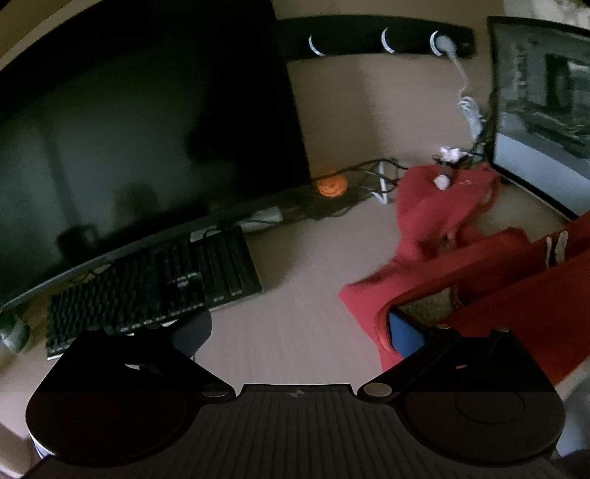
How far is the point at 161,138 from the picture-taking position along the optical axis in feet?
1.12

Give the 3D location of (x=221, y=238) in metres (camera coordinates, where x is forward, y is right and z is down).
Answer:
(0.432, -0.126, 0.001)

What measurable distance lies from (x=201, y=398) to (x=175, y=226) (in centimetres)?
39.4

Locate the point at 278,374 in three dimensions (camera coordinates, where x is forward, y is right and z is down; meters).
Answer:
(0.270, -0.022, 0.149)

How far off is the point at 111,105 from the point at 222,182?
0.716 feet

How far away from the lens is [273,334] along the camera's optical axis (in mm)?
315

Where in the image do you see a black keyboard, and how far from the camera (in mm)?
(155, 284), 358 mm

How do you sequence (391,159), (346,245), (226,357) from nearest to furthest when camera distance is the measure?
(226,357)
(346,245)
(391,159)

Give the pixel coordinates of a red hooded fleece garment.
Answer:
(435, 217)

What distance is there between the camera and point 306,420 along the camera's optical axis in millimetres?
49

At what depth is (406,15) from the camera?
0.38 metres

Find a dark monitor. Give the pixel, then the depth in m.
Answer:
[140,147], 0.340 m

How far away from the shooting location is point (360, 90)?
0.47 m

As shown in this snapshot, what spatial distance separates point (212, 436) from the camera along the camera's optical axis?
4.2 cm

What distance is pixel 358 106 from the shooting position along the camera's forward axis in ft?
1.61

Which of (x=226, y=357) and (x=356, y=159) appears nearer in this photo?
(x=226, y=357)

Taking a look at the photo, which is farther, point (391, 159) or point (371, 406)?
point (391, 159)

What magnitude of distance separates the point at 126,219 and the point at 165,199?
0.261ft

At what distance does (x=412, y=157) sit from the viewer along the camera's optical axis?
580 millimetres

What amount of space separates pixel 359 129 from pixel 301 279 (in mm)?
335

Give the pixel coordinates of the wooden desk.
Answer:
(295, 295)
